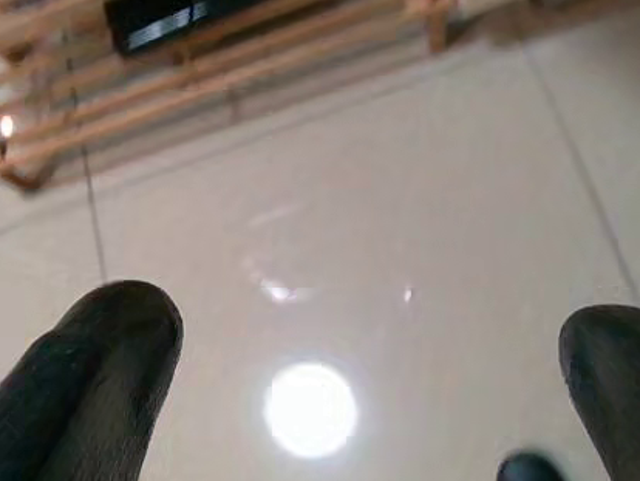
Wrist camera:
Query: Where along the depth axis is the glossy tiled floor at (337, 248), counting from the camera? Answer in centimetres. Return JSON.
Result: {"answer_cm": 74}
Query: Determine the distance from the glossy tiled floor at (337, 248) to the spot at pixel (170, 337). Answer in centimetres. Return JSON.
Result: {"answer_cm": 64}
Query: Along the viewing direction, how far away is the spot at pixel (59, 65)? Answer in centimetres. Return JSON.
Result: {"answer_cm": 84}
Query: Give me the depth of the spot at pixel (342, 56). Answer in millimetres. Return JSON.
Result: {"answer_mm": 801}
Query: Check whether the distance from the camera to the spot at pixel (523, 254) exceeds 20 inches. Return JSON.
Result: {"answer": true}
